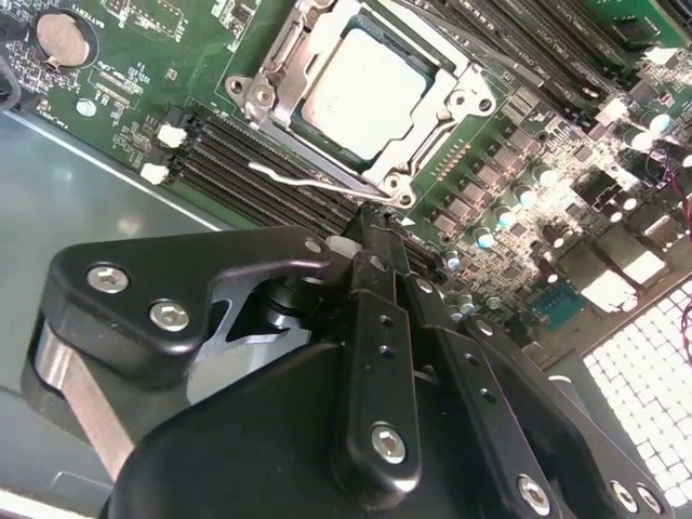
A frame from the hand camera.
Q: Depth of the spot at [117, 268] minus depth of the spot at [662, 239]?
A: -131 millimeters
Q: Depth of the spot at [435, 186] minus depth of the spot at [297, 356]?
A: 127 millimeters
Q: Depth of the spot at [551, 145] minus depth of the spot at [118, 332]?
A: 133 millimeters
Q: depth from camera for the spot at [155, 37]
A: 176 millimeters
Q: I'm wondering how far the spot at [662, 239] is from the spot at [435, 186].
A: 112 millimeters
